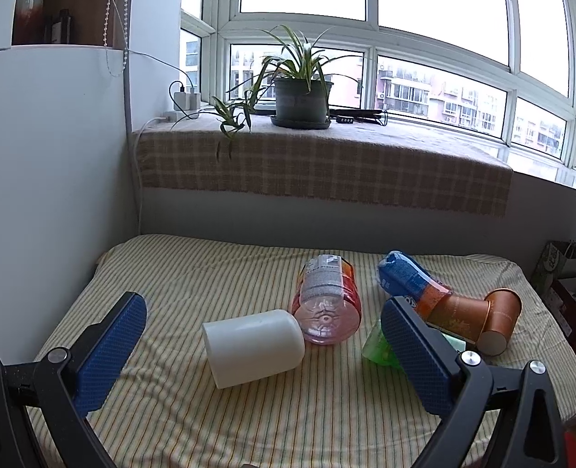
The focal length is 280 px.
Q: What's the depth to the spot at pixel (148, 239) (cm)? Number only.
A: 51.8
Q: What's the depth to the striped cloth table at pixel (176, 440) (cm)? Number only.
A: 20.5
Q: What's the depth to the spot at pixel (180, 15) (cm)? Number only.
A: 62.5
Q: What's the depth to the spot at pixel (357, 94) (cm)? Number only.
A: 119.4
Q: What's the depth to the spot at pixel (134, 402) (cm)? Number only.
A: 23.2
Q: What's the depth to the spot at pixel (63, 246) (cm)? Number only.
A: 37.2
